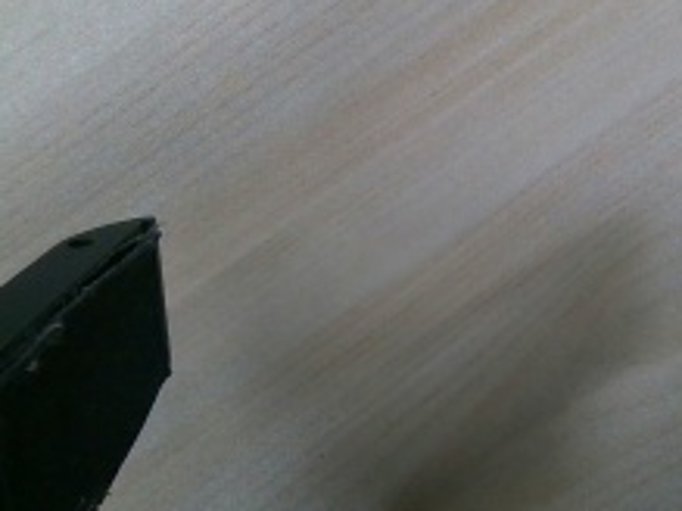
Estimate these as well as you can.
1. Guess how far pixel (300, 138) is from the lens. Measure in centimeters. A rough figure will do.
Approximately 12 cm.
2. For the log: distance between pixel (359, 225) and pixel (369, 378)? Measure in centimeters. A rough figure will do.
I'd say 3 cm.
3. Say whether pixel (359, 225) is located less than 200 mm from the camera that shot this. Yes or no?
Yes
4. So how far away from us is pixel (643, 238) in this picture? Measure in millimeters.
Maybe 118 mm.
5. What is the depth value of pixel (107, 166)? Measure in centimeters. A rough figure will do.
Somewhere near 12 cm.
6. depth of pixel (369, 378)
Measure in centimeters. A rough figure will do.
Approximately 13 cm.
